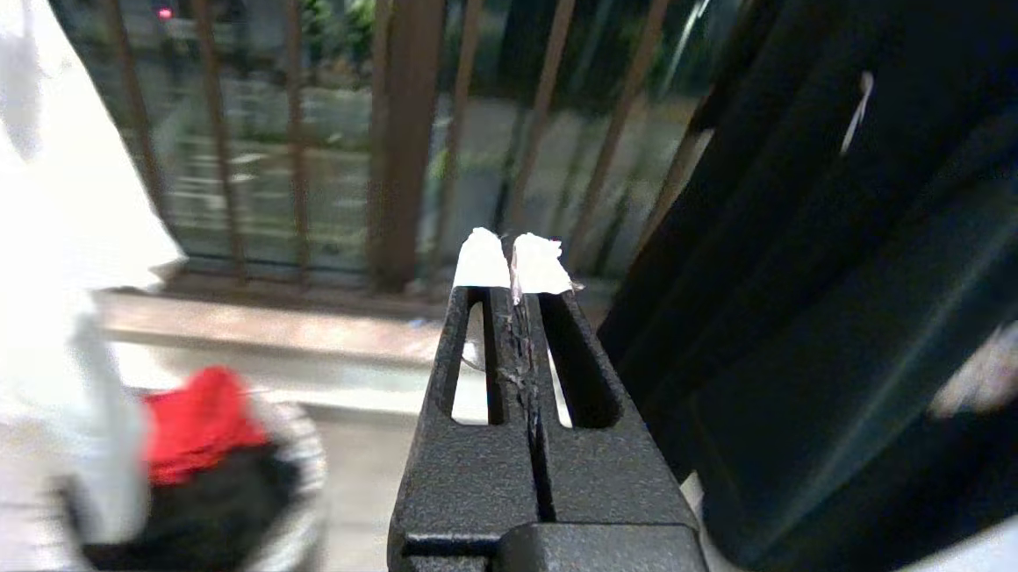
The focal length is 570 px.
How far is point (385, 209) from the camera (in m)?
1.01
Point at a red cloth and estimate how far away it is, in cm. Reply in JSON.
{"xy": [204, 425], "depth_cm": 84.4}
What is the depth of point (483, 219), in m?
1.03
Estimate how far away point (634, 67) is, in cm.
82.5
